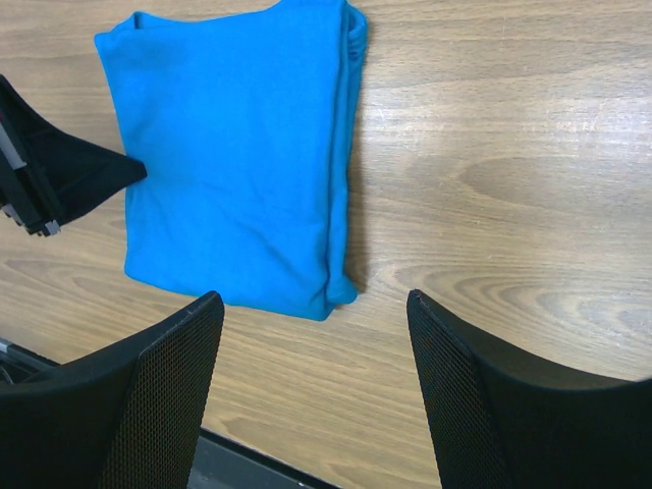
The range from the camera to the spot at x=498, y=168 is 23.0cm.
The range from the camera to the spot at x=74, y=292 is 41.9cm.
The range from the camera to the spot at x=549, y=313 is 23.4cm.
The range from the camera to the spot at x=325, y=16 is 24.2cm.
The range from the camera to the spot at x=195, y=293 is 31.2cm.
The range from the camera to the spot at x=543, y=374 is 7.3cm.
